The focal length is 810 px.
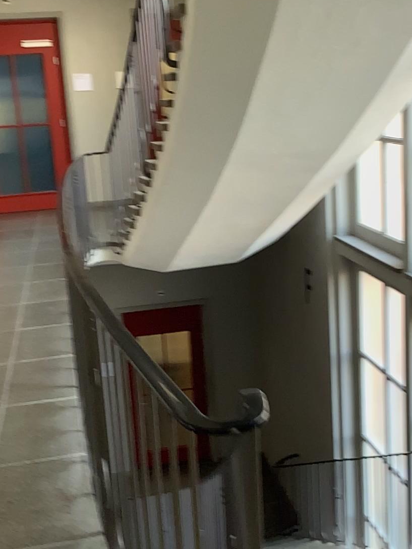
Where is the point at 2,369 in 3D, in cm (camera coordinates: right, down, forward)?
(-114, 53, 456)

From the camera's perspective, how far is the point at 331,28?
13.0ft

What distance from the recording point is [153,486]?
1.89 m

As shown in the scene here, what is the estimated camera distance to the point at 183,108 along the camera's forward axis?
471 cm

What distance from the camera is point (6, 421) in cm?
384

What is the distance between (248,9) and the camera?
12.4 ft

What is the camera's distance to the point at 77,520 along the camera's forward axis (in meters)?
2.93

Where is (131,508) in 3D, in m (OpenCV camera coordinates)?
(-0.19, 0.60, 2.08)

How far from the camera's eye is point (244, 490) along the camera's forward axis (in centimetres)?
164

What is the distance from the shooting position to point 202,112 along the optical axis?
4.68m

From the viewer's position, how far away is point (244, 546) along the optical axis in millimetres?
1638

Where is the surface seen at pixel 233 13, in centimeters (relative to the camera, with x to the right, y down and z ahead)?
(13, -125, 384)
